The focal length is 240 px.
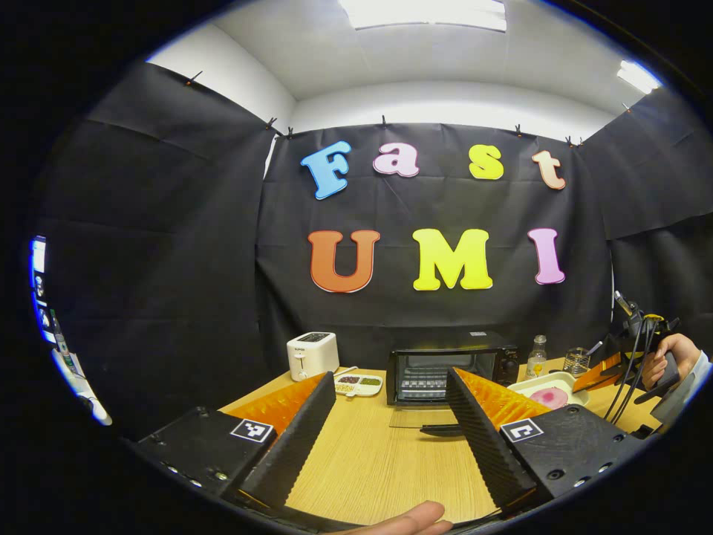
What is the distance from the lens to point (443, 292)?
97.1 centimetres

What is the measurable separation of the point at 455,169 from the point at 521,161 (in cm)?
41.4

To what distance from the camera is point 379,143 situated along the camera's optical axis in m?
1.101

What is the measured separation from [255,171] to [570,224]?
5.398 feet

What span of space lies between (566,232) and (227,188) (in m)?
1.646

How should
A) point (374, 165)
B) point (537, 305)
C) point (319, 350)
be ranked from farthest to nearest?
point (374, 165), point (537, 305), point (319, 350)

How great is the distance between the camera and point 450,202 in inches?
40.01

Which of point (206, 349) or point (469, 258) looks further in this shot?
point (469, 258)

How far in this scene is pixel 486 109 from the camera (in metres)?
1.052

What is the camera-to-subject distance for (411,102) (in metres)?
1.271

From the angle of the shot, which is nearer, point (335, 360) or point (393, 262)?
point (335, 360)

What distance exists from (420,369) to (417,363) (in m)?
0.028

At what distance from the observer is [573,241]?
0.821m

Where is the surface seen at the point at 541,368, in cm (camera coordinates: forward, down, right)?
(49.6, 35.6, 54.8)

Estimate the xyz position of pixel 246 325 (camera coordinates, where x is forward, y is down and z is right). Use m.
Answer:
(0.981, 0.295, -0.514)

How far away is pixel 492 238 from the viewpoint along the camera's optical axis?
96.5 cm

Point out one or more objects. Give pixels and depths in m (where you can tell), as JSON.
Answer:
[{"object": "white toaster", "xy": [313, 354], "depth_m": 0.704}, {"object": "electric oven", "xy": [425, 364], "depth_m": 0.723}, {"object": "wooden table", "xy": [382, 469]}]

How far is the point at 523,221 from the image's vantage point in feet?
3.048
